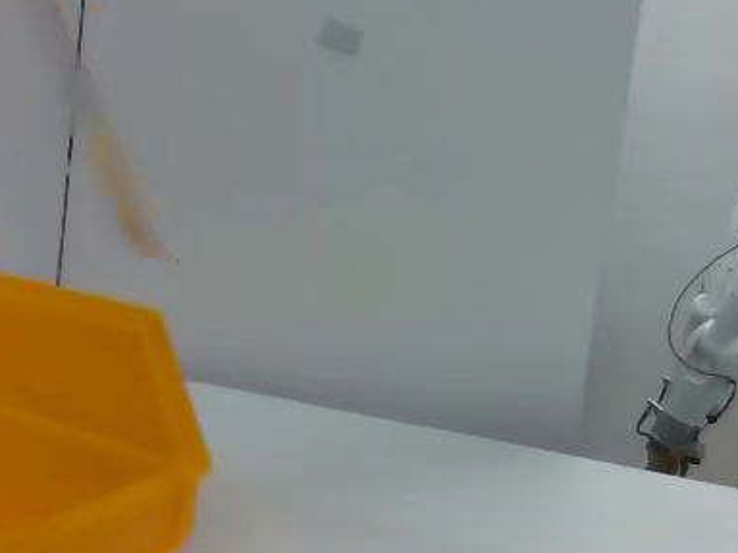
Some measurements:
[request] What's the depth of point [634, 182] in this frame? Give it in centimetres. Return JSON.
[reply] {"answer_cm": 242.9}
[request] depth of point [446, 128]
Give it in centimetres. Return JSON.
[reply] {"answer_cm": 82.7}
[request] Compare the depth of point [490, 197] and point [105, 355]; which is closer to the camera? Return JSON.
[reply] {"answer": "point [105, 355]"}
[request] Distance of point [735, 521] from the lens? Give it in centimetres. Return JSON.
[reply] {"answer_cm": 71.2}
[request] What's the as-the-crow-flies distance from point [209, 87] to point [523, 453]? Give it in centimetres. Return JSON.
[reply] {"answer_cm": 34.0}
